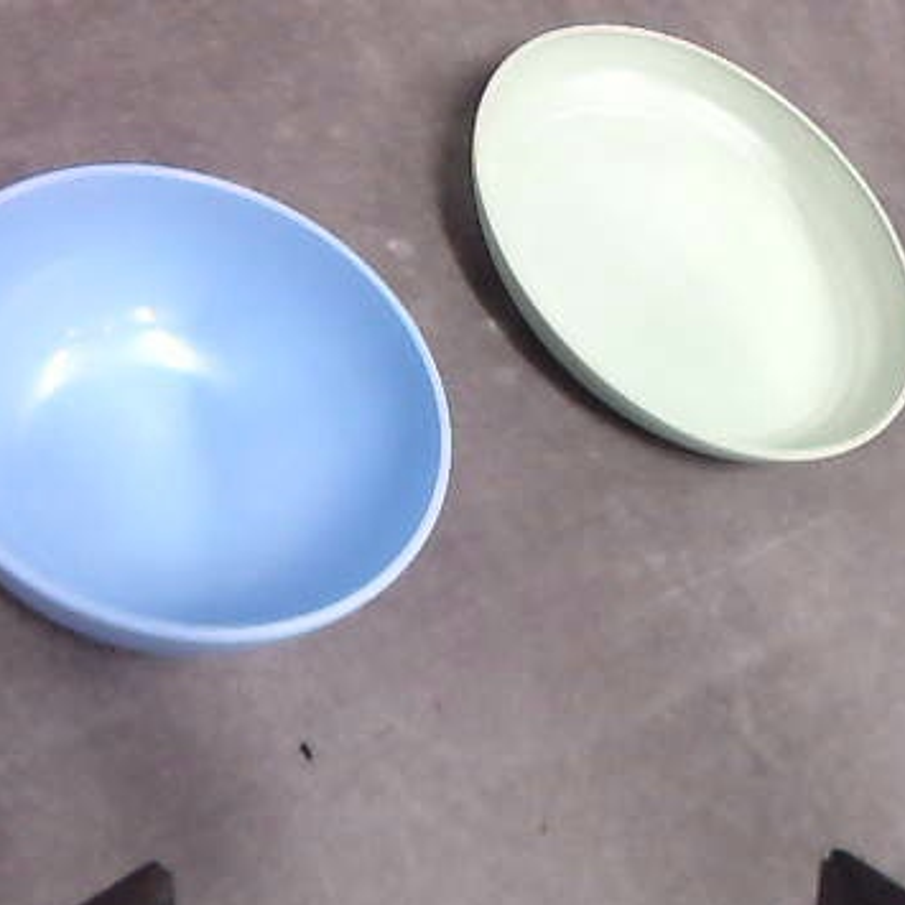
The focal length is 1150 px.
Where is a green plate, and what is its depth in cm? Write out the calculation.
Position in the image: (697, 233)
Opposite edges: (505, 61), (878, 434)
Apparent span = sqrt((878 - 505)^2 + (434 - 61)^2) = 528 px
True span ≈ 19.9 cm
Depth = focal length * true span / apparent span = 1150 * 19.9 / 528 = 43.3 cm
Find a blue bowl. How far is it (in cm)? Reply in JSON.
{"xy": [169, 401], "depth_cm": 33.9}
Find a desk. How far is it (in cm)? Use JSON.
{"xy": [508, 740], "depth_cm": 35.2}
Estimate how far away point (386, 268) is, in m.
0.406
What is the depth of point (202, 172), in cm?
38.9
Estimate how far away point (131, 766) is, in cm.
30.2
